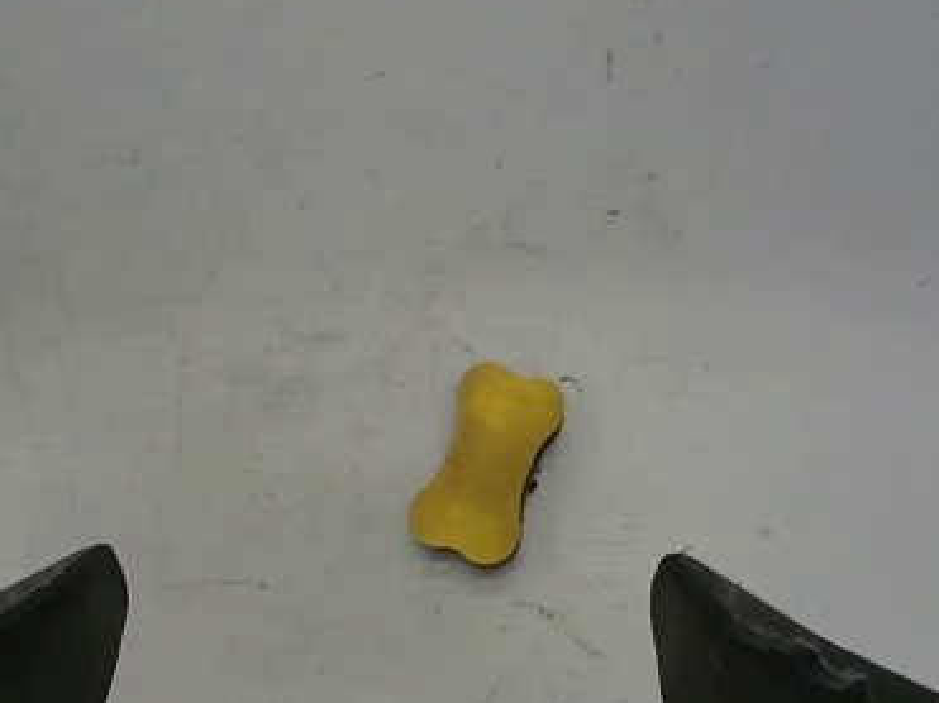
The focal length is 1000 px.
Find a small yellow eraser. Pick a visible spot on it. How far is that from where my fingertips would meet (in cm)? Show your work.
Where the fingertips would meet: pixel (383, 578), depth ≈ 14.9 cm
Small yellow eraser: pixel (466, 514), depth ≈ 35.3 cm
Ahead = object depth − fingertip depth = 35.3 − 14.9 = 20.4 cm
Right of the fingertips ≈ 2.1 cm
Down from the fingertips ≈ 0.0 cm
Distance = √(ahead² + right² + down²) = √(20.4² + 2.1² + 0.0²) = 20.5 cm
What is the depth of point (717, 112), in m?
0.40
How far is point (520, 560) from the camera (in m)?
0.37
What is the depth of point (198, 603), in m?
0.37
